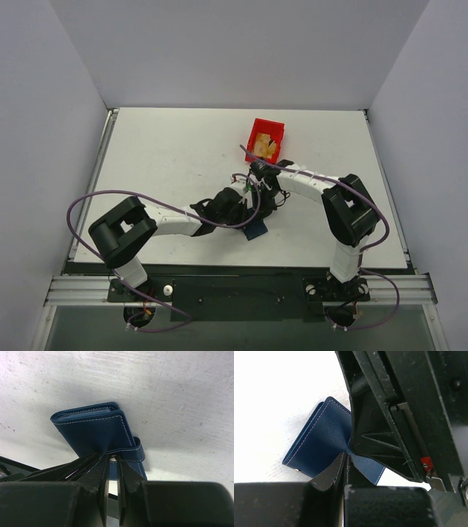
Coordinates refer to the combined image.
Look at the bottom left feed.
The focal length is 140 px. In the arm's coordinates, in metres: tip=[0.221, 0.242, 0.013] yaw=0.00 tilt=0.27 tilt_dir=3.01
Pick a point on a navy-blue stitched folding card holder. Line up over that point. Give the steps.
Navy-blue stitched folding card holder: pixel (91, 428)
Going straight down, the gripper lands at: (117, 445)
Error right in the picture ≈ -0.021 m
Error up in the picture ≈ 0.033 m
Picture right, in the arm's axes = (cos(yaw), sin(yaw)) = (cos(0.00), sin(0.00)) = (1.000, 0.000)
Picture up, in the arm's axes = (-sin(yaw), cos(yaw)) = (0.000, 1.000)
Move = error right × picture right + error up × picture up = -0.021 × (1.000, 0.000) + 0.033 × (0.000, 1.000) = (-0.021, 0.033) m
New position = tip + move = (0.221, 0.242) + (-0.021, 0.033) = (0.200, 0.275) m
Distance to move = √((-0.021)² + 0.033²) = 0.039 m
Lined up to begin with (within 0.02 m)? 0.039 ≥ 0.02, so no
